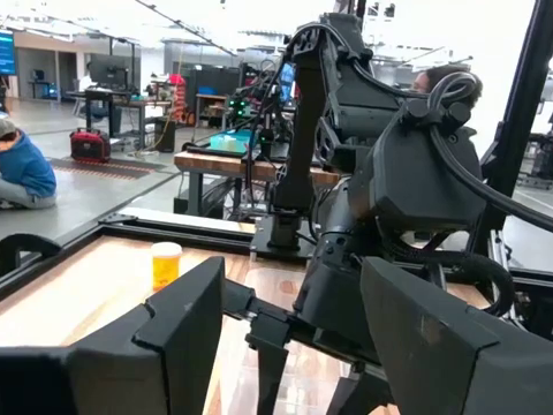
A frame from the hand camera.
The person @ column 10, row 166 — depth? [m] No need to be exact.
3.03

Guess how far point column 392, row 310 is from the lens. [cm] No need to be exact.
9

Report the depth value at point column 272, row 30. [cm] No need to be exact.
446

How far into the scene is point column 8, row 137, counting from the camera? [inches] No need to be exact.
119

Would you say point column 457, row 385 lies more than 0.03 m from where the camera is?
yes

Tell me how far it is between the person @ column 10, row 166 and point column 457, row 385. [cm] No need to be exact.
374

